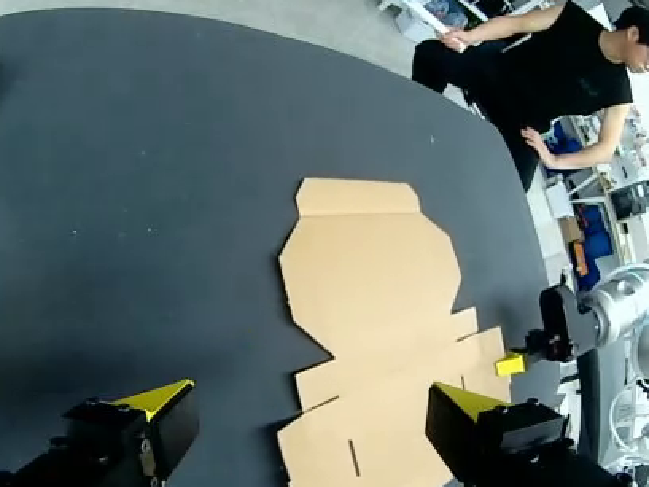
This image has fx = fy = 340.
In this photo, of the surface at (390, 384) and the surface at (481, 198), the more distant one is the surface at (481, 198).
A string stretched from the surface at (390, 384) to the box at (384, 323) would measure 66 mm.
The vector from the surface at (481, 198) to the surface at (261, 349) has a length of 484 mm.
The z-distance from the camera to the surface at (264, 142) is 330 mm.
